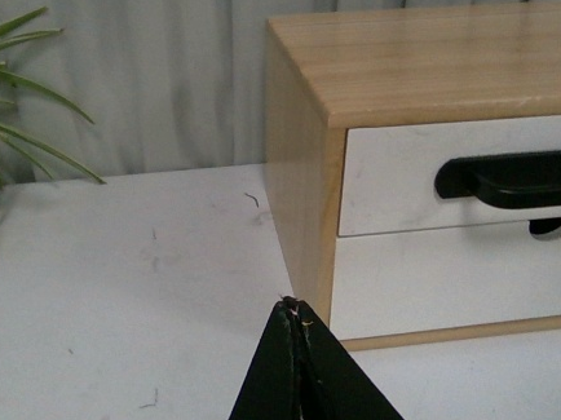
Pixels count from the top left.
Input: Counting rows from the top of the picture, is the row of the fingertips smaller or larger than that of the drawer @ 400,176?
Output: larger
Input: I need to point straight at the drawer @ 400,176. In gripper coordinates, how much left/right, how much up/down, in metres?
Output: right 0.099 m, then down 0.086 m
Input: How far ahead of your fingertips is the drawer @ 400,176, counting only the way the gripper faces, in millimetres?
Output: approximately 210 mm
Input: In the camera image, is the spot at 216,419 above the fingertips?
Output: no
